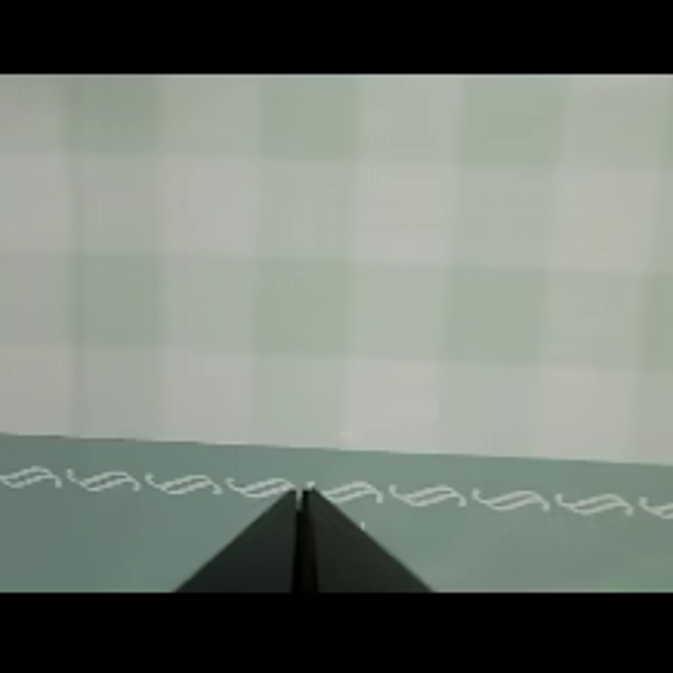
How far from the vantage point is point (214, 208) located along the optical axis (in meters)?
0.298

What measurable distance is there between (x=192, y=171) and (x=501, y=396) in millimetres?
163

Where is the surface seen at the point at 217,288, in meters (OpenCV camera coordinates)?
(-0.051, -0.021, 0.303)

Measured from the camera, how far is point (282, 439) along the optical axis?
0.312 metres

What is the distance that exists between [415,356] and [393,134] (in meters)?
0.093

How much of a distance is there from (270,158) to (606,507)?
0.211 meters

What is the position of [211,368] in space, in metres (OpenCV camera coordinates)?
(-0.055, 0.014, 0.307)

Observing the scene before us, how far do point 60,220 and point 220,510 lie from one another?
0.145 meters

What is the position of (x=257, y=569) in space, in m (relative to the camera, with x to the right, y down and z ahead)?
(-0.016, 0.046, 0.137)

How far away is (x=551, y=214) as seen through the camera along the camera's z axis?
0.303 metres

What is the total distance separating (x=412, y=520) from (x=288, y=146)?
171 millimetres

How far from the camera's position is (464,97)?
29.4 cm

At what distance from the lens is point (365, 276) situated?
30.4cm

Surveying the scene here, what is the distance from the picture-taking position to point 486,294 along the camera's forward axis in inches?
12.04

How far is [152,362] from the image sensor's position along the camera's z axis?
0.306 metres

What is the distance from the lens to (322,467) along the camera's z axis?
313mm

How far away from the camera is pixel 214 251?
30.1cm
